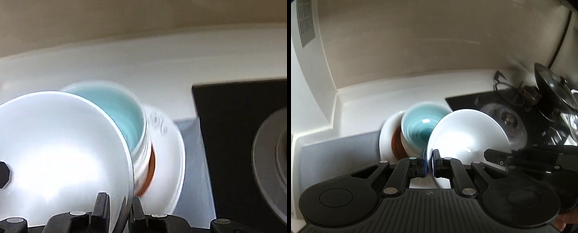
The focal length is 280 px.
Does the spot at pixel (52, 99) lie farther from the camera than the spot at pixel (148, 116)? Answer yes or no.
No

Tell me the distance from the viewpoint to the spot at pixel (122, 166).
13.5 cm

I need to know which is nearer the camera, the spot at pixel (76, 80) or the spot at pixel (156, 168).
The spot at pixel (156, 168)

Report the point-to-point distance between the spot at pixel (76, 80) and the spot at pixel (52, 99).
35.2 cm

